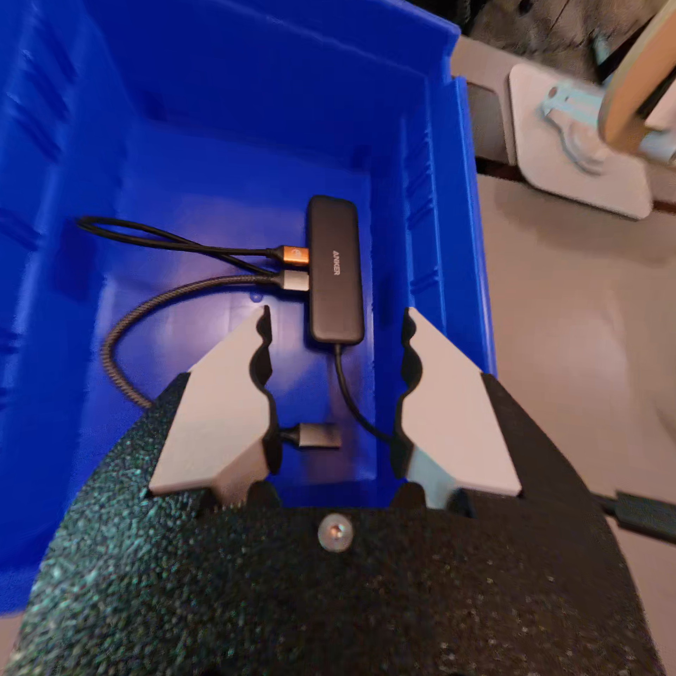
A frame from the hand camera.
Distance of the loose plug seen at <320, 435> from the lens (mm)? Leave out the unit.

191

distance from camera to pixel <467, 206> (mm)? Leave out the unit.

150

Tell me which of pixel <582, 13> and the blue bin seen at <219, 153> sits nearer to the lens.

blue bin seen at <219, 153>

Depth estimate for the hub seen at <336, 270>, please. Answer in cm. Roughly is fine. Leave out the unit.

21

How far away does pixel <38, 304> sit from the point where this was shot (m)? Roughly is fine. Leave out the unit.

0.13

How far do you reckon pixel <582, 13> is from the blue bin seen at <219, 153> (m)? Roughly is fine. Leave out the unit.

3.05

